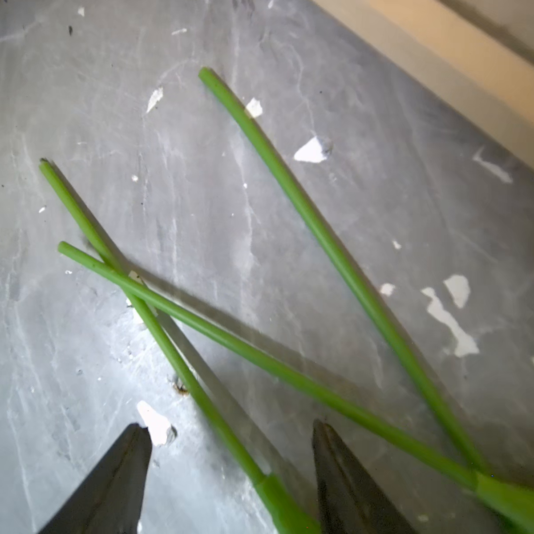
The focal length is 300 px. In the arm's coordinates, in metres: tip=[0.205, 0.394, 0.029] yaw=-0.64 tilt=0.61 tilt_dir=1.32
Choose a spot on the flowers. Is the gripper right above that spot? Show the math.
Flowers: pixel (248, 350)
Going straight down, the gripper lands at: (238, 416)
Error right in the image ≈ 0.005 m
Error up in the image ≈ 0.024 m
Image right, in the arm's axes = (cos(yaw), sin(yaw)) = (cos(-0.64), sin(-0.64)) = (0.802, -0.597)
Image up, in the arm's axes = (-sin(yaw), cos(yaw)) = (0.597, 0.802)
Move = error right × image right + error up × image up = 0.005 × (0.802, -0.597) + 0.024 × (0.597, 0.802) = (0.018, 0.016) m
Goal = tip + move = (0.205, 0.394) + (0.018, 0.016) = (0.223, 0.410) m
Length of the move = √(0.018² + 0.016²) = 0.024 m
Lined up (within 0.02 m)? 0.024 ≥ 0.02, so no
